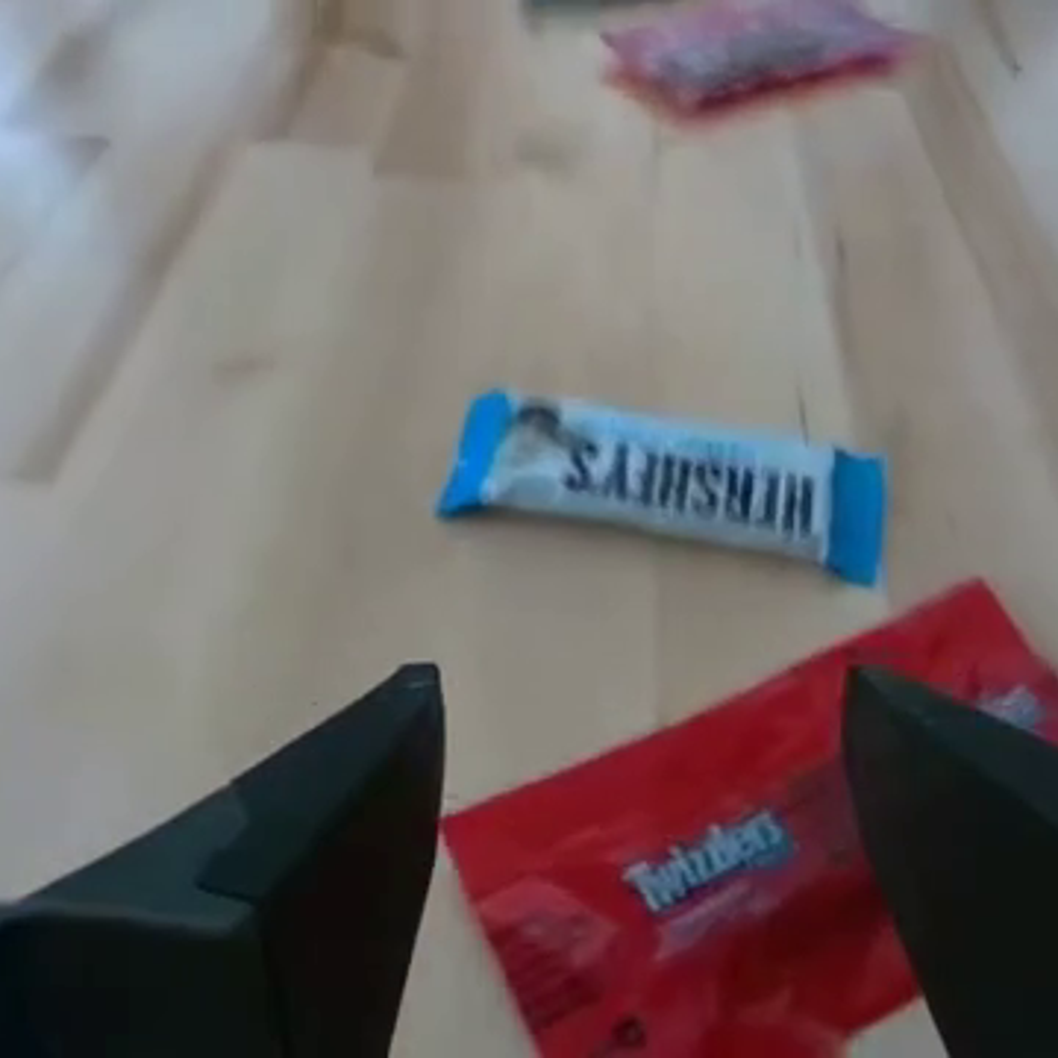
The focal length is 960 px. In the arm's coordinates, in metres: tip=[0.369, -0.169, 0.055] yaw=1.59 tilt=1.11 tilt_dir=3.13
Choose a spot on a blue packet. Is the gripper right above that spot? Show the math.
Blue packet: at (562, 456)
Going straight down, the gripper lands at: (608, 878)
Gap right in the picture ≈ -0.008 m
Gap up in the picture ≈ 0.087 m
Picture right, in the arm's axes = (cos(yaw), sin(yaw)) = (cos(1.59), sin(1.59)) = (-0.019, 1.000)
Picture up, in the arm's axes = (-sin(yaw), cos(yaw)) = (-1.000, -0.019)
Move = gap right * picture right + gap up * picture up = -0.008 * (-0.019, 1.000) + 0.087 * (-1.000, -0.019) = (-0.087, -0.010) m
Goal = tip + move = (0.369, -0.169) + (-0.087, -0.010) = (0.282, -0.179) m
Distance to move = sqrt((-0.087)^2 + (-0.010)^2) = 0.088 m
Lined up (within 0.02 m)? 0.088 >= 0.02, so no
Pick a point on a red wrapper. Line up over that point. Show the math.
Red wrapper: at (665, 880)
Going straight down, the gripper lands at: (608, 878)
Gap right in the picture ≈ 0.008 m
Gap up in the picture ≈ 0.000 m
Picture right, in the arm's axes = (cos(yaw), sin(yaw)) = (cos(1.59), sin(1.59)) = (-0.019, 1.000)
Picture up, in the arm's axes = (-sin(yaw), cos(yaw)) = (-1.000, -0.019)
Move = gap right * picture right + gap up * picture up = 0.008 * (-0.019, 1.000) + 0.000 * (-1.000, -0.019) = (0.000, 0.008) m
Goal = tip + move = (0.369, -0.169) + (0.000, 0.008) = (0.369, -0.161) m
Distance to move = sqrt(0.000^2 + 0.008^2) = 0.008 m
Lined up before the move (within 0.02 m)? 0.008 < 0.02, so yes
